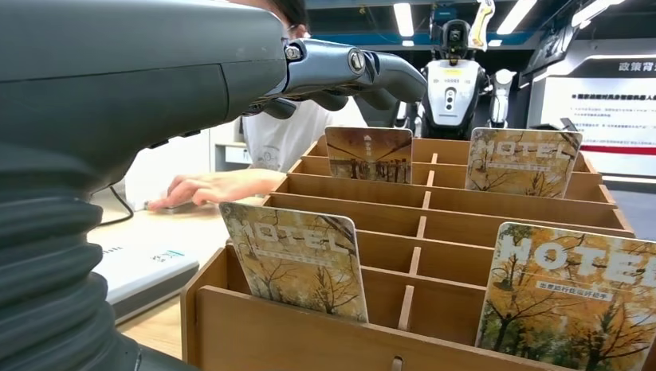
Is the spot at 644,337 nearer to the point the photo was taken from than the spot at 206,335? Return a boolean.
true

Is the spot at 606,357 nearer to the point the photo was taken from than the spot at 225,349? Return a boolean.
true

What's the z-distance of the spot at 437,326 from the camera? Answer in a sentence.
The depth is 14.6 cm.

